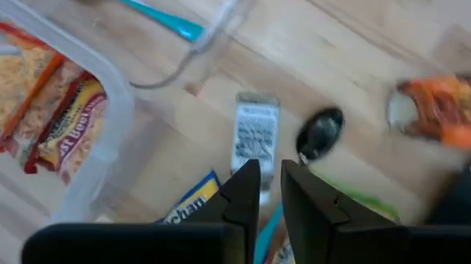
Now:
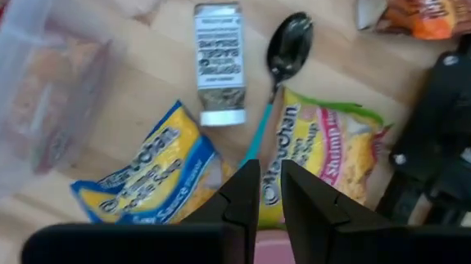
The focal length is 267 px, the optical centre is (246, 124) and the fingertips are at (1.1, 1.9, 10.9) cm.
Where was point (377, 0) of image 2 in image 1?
[408, 104]
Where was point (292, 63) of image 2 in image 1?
[318, 151]
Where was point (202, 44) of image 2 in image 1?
[241, 129]
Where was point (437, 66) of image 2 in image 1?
[463, 171]
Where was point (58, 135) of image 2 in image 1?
[107, 190]
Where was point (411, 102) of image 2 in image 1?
[431, 201]
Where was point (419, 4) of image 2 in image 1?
[450, 111]
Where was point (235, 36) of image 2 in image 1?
[270, 128]
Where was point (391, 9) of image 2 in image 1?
[421, 117]
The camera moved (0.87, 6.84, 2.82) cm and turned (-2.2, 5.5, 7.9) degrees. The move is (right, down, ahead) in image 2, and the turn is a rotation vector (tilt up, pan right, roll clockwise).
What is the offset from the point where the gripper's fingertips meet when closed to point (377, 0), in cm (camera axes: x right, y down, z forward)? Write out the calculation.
In image 1: (408, 104)
Lens distortion: small
Corrected for the turn = (408, 104) rotated by (2.2, -5.5, -7.9) degrees = (371, 76)
Disparity in y = 76 − 0 = 76 px
Pixels from centre = 76 − 124 = -48 px
Depth = (focal length × move down − pixels from centre × move ahead) / disparity = (267 × 6.84 − (-48) × 2.82) / 76 = (1826.28 − (-135.36)) / 76 = 1961.64 / 76 = 25.8 cm
Right of the camera ≈ 12.8 cm
Down from the camera ≈ -12.2 cm
From the fingertips = (right, down, depth) − fingertips = (12.8, -12.2, 25.8) − (1.1, 1.9, 10.9) = (11.7, -14.1, 14.9) cm
Between the fingers? no
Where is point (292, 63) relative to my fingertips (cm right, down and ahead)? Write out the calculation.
In image 1: (318, 151)
Lens distortion: small
Corrected for the turn = (318, 151) rotated by (2.2, -5.5, -7.9) degrees = (293, 132)
Disparity in y = 132 − 63 = 69 px
Pixels from centre = 132 − 124 = 8 px
Depth = (focal length × move down − pixels from centre × move ahead) / disparity = (267 × 6.84 − 8 × 2.82) / 69 = (1826.28 − 22.56) / 69 = 1803.72 / 69 = 26.1 cm
Right of the camera = (x − centre x) × depth / focal length = (292 − 246) × 26.1 / 267 = 4.5 cm
Down from the camera = (y − centre y) × depth / focal length = (63 − 124) × 26.1 / 267 = -6.0 cm
From the fingertips = (right, down, depth) − fingertips = (4.5, -6.0, 26.1) − (1.1, 1.9, 10.9) = (3.4, -7.9, 15.2) cm
Between the fingers? no
